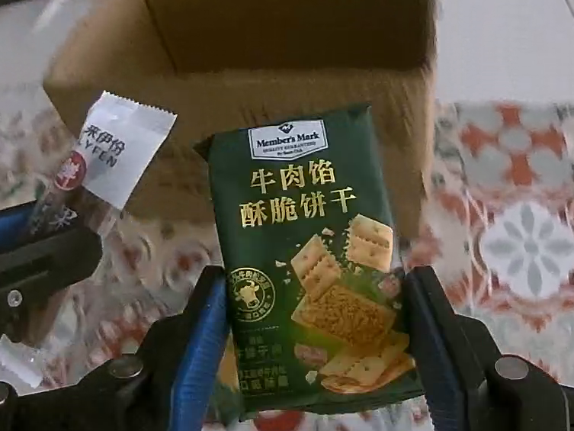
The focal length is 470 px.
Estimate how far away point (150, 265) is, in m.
0.335
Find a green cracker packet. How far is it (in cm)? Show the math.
Location: (300, 196)
Endpoints: (227, 280), (393, 252)
Apparent span = √((393 − 227)² + (280 − 252)²) = 168 px
Real span ≈ 4.1 cm
Depth = focal length × real span / apparent span = 470 × 4.1 / 168 = 11.5 cm
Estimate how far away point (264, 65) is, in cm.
39.7
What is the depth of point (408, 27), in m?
0.341
